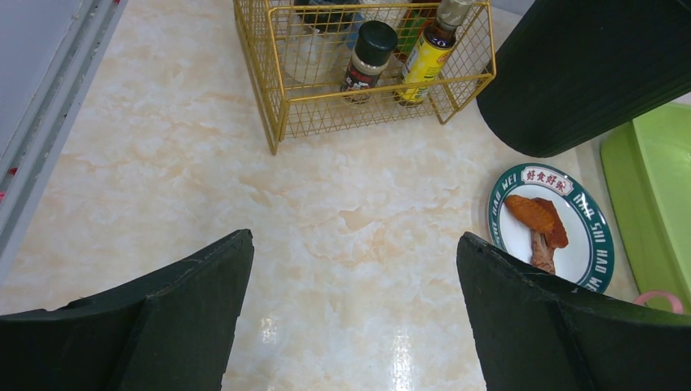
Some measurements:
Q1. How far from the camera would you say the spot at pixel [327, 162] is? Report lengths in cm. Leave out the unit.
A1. 44.4

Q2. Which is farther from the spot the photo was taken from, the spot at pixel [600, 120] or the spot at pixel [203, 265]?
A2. spot at pixel [600, 120]

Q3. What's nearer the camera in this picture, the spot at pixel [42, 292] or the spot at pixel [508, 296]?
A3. spot at pixel [508, 296]

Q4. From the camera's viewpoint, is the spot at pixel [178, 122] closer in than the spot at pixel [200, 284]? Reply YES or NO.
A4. NO

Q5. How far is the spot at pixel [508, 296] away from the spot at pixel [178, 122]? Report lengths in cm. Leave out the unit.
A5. 41.5

